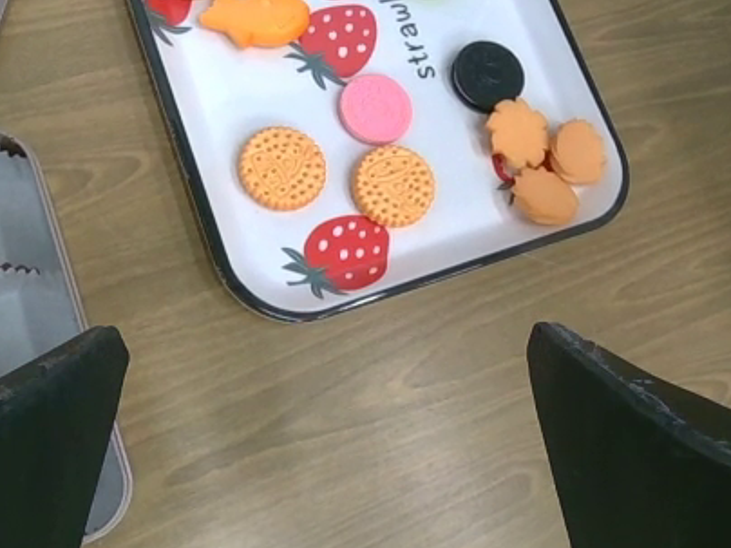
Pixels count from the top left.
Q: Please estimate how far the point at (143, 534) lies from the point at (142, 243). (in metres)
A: The Euclidean distance from the point at (143, 534) to the point at (142, 243) measures 0.15 m.
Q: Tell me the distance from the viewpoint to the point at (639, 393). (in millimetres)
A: The point at (639, 393) appears at a camera distance of 107 mm.
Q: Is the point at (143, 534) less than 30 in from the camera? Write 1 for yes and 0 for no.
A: 1
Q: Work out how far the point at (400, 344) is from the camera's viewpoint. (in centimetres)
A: Seen from the camera, the point at (400, 344) lies at a depth of 40 cm.
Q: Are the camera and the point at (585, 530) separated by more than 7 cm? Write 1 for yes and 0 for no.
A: 1
